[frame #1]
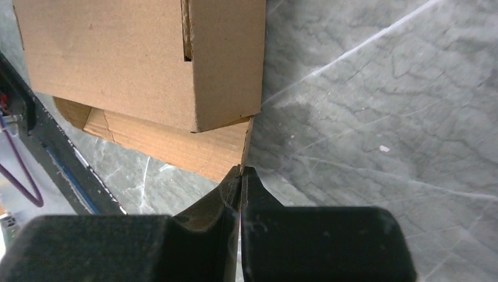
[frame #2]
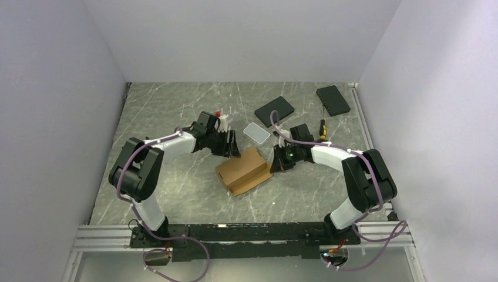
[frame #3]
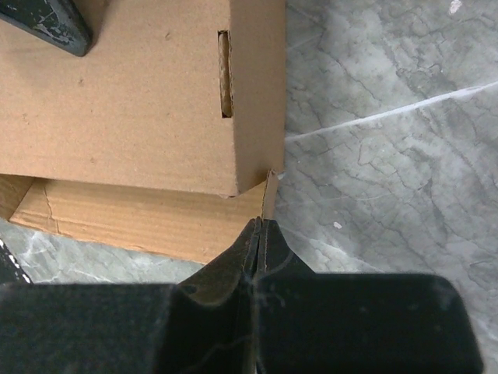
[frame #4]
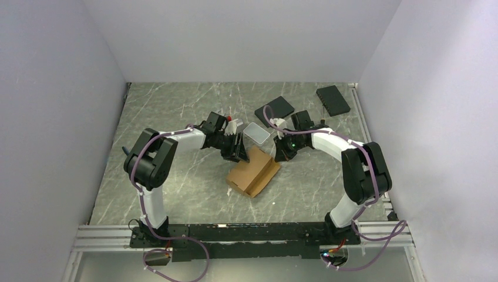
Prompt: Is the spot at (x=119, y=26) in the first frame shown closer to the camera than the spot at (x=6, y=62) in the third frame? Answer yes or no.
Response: yes

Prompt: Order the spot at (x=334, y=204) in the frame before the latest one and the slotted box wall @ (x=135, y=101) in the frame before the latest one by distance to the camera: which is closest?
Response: the slotted box wall @ (x=135, y=101) in the frame before the latest one

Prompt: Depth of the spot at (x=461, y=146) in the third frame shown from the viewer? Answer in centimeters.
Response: 13.8 cm

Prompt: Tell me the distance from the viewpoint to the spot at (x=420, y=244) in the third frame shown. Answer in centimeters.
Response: 15.5 cm

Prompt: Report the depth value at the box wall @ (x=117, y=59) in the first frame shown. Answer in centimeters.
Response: 12.8 cm

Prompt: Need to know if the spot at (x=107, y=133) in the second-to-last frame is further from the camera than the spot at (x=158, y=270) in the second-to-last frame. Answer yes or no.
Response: no

